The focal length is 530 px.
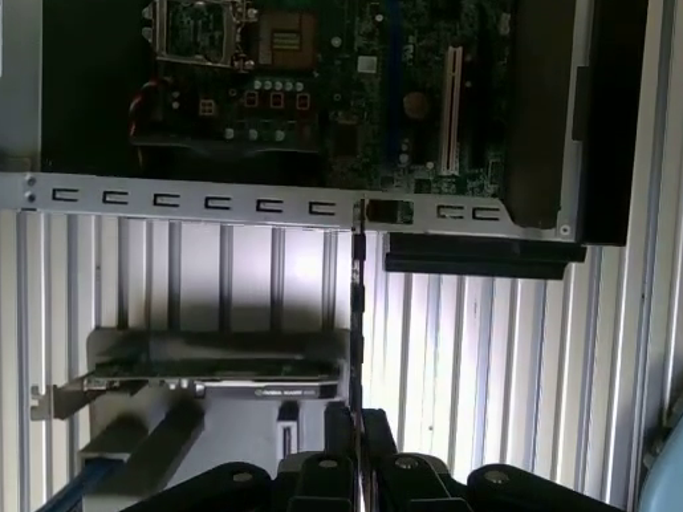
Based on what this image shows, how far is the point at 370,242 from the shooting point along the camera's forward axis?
0.39m

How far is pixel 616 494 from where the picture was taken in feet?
1.36

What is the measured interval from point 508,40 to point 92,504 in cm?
38.8

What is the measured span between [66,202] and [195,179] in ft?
0.18

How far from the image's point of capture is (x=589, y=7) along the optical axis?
8.89 inches

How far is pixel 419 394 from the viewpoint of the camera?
0.40 meters

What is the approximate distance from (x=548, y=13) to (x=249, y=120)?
201 millimetres

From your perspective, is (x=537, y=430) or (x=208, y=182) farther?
(x=537, y=430)

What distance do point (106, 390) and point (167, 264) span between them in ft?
0.33

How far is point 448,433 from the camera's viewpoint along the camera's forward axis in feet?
1.32

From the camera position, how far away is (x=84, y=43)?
0.27 metres

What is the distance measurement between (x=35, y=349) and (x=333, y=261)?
0.789ft

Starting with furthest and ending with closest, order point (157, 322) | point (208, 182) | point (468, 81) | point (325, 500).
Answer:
point (157, 322), point (468, 81), point (208, 182), point (325, 500)

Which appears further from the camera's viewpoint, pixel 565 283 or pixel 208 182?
pixel 565 283

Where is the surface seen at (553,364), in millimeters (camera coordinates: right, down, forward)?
(161, 82, 402)

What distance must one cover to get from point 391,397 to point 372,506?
283mm

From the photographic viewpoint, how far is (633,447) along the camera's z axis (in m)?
0.41

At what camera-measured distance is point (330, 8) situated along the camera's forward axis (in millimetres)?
371

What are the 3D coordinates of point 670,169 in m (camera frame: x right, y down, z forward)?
(0.242, -0.064, 0.394)

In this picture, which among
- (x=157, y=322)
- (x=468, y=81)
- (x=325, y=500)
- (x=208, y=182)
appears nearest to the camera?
(x=325, y=500)

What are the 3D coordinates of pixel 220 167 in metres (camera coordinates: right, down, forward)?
(-0.055, -0.040, 0.237)

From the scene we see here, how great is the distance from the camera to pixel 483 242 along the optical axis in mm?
238

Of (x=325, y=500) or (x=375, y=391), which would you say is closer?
(x=325, y=500)
